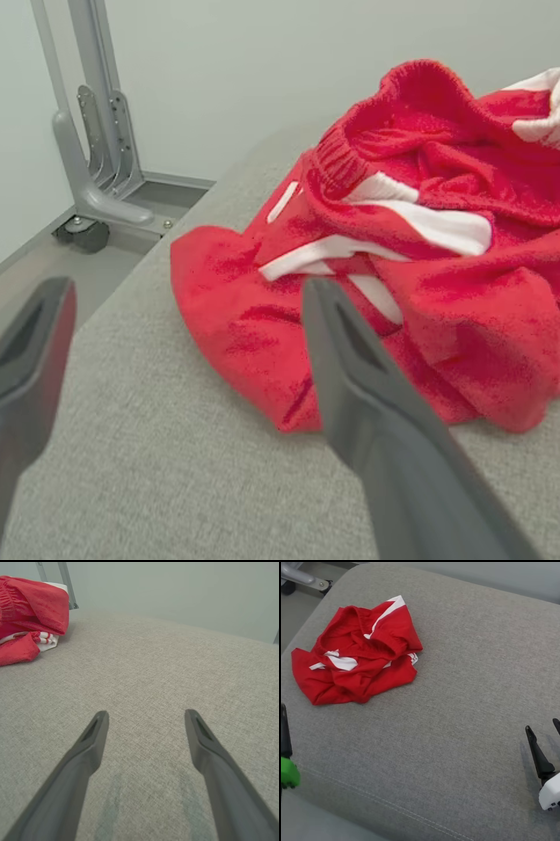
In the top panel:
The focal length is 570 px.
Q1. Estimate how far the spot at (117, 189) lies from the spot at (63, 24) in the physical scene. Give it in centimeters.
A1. about 31.7cm

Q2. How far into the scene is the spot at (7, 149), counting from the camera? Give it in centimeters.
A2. about 77.3cm

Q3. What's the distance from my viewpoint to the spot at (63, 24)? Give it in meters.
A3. about 0.843m

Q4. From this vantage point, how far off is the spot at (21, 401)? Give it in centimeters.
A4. about 7.3cm

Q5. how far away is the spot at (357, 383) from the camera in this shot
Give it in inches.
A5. about 3.3in

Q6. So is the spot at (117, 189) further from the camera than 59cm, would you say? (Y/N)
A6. Y

